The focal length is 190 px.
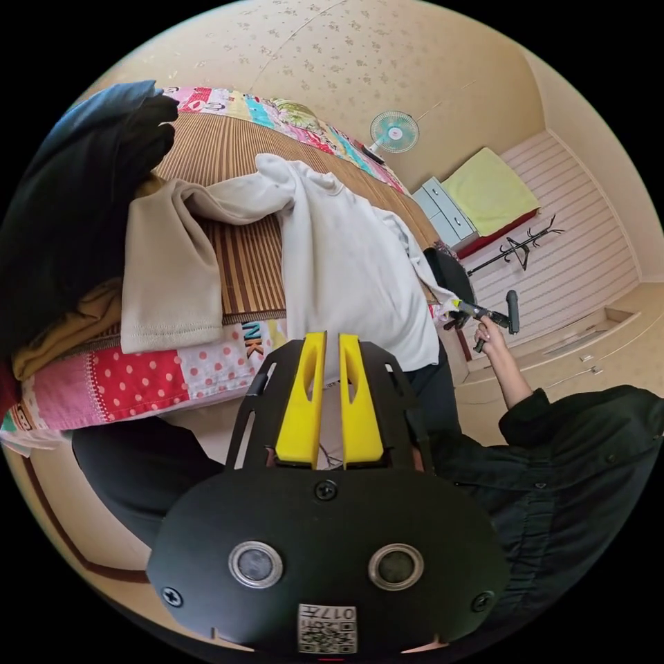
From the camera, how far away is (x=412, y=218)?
1.306 metres

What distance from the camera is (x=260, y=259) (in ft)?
1.294

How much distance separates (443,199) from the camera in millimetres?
2414

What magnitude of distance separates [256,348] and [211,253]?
192 millimetres

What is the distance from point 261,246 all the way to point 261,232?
49 millimetres

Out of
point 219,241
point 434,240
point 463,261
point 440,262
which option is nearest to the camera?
point 219,241

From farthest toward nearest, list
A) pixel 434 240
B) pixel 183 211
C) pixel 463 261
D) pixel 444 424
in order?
1. pixel 463 261
2. pixel 434 240
3. pixel 444 424
4. pixel 183 211

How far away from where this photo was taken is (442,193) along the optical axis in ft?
7.853

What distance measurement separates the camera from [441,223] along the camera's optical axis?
101.36 inches

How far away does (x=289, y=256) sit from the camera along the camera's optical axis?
411mm

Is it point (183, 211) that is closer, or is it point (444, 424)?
point (183, 211)

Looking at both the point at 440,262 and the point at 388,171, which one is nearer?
the point at 440,262

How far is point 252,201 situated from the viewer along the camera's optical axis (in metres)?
0.369

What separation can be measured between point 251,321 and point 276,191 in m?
0.366

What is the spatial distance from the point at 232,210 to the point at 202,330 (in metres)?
0.280

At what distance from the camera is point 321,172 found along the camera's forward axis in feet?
2.508

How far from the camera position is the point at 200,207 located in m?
0.274

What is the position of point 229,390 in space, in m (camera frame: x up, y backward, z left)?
(-0.095, -0.328, 0.200)

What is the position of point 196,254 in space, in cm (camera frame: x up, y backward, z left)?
(13.6, -24.6, 22.1)

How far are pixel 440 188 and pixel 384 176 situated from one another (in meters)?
1.837

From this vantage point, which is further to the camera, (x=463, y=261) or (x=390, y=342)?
(x=463, y=261)

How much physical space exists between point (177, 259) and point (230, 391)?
0.249 metres

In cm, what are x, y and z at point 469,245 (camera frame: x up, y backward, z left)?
(164.2, -265.6, -231.9)
